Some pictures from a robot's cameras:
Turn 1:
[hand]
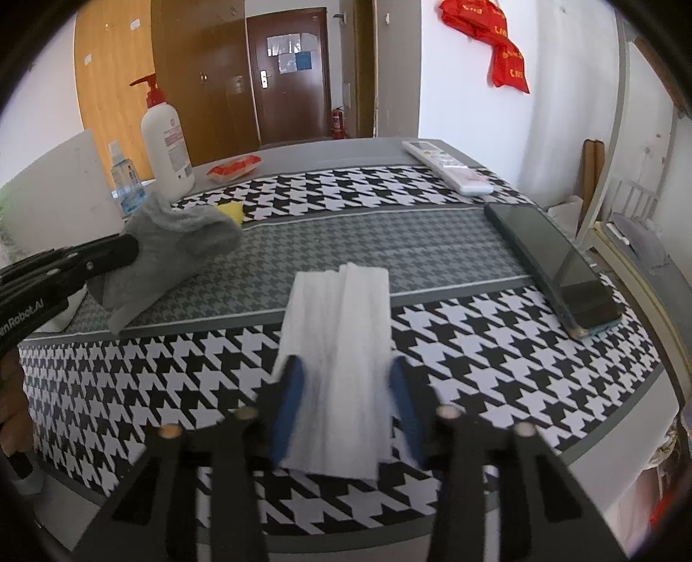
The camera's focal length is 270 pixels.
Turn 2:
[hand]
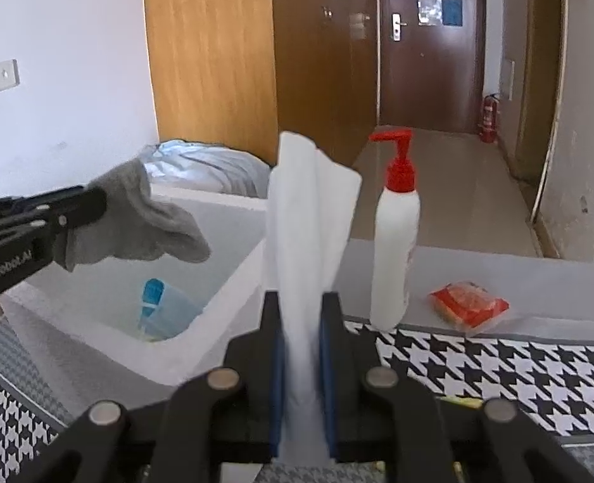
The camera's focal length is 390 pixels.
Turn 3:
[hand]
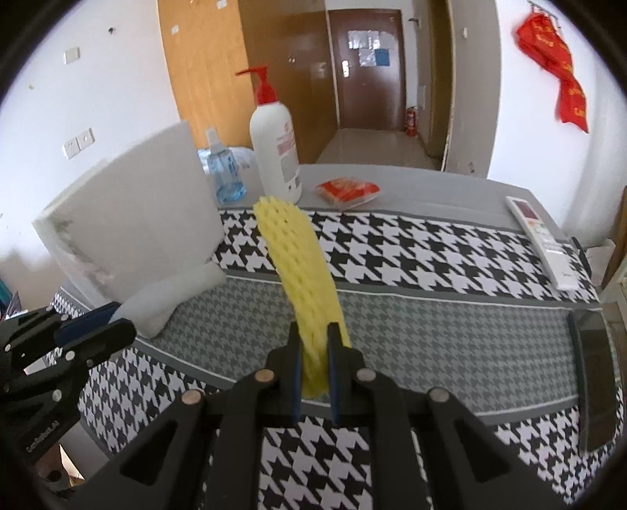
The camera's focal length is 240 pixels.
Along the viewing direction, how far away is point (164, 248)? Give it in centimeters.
20.0
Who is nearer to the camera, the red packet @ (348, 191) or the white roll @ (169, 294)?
white roll
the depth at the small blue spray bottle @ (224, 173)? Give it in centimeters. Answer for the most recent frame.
33.2
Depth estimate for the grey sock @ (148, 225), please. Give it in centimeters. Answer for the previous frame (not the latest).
21.1
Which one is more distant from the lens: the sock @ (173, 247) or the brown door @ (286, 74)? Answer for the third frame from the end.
brown door
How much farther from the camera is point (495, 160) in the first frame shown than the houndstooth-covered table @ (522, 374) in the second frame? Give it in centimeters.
87.9
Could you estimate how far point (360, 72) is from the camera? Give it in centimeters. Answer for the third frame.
253.1
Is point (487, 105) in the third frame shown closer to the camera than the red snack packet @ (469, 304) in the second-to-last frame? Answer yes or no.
No
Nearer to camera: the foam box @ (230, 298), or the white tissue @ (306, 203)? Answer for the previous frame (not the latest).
white tissue
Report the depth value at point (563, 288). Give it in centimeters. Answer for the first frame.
14.8
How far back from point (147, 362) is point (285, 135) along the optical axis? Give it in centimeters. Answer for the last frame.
8.6
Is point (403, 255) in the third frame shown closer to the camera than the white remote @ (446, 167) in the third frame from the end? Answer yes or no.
Yes
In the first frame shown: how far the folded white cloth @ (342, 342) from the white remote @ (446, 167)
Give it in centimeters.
26.4
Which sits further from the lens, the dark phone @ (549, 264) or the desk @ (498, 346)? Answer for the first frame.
dark phone
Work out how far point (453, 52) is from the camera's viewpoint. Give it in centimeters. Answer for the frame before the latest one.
310.1
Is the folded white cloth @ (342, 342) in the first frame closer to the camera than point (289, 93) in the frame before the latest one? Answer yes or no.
Yes
